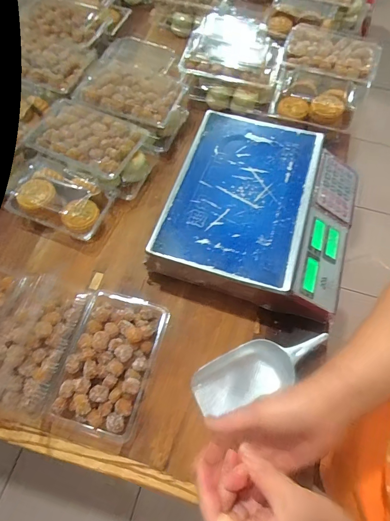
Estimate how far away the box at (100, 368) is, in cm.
53.7
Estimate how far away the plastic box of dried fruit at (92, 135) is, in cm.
62.9
